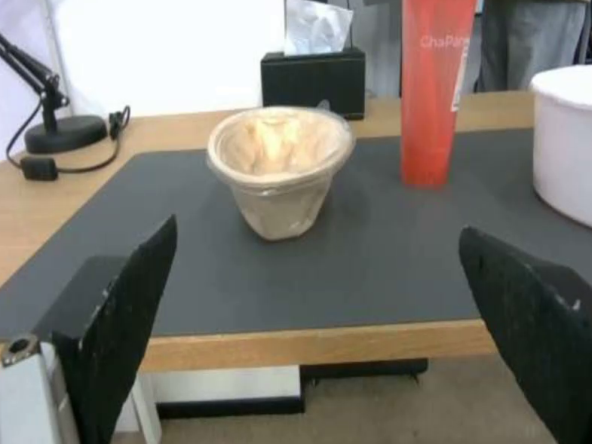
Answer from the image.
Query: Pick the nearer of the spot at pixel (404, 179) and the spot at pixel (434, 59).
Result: the spot at pixel (434, 59)
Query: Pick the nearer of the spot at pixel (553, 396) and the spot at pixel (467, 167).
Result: the spot at pixel (553, 396)
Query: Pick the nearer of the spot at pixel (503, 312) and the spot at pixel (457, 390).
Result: the spot at pixel (503, 312)
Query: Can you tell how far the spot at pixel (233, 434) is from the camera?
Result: 117.9 cm
